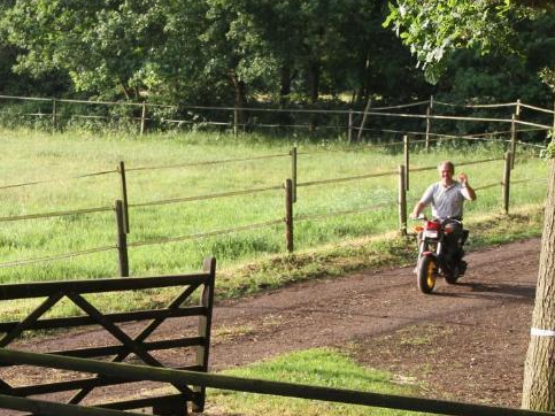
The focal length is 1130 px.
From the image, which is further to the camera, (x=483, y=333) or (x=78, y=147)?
(x=78, y=147)

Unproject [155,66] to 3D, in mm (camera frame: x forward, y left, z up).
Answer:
(36571, 3939, 4592)

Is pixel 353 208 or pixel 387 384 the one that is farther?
pixel 353 208

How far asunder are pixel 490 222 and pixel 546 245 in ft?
45.9

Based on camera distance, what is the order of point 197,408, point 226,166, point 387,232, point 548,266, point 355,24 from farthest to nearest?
1. point 355,24
2. point 226,166
3. point 387,232
4. point 197,408
5. point 548,266

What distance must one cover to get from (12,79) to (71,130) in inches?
388

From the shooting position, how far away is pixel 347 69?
3786cm

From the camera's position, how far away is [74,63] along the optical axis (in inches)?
1576

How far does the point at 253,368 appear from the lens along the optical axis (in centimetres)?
1033

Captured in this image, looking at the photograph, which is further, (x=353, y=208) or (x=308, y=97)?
(x=308, y=97)

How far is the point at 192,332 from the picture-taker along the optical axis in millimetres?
11727

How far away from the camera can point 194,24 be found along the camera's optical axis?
36290 millimetres

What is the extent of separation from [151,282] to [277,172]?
64.6 ft

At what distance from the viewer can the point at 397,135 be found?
3703 cm

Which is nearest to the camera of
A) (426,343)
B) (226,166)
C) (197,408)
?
(197,408)

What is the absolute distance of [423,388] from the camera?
394 inches

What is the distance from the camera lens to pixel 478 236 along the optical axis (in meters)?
19.0

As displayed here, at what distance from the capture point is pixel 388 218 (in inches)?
790

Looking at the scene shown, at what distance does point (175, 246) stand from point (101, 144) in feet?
64.4

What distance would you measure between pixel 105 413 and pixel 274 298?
26.4 ft

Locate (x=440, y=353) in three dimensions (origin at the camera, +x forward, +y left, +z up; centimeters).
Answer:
(1154, -163, -146)

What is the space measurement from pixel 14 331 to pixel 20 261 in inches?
306

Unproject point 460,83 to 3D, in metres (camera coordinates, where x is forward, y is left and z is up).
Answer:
(37.00, -5.81, 3.99)
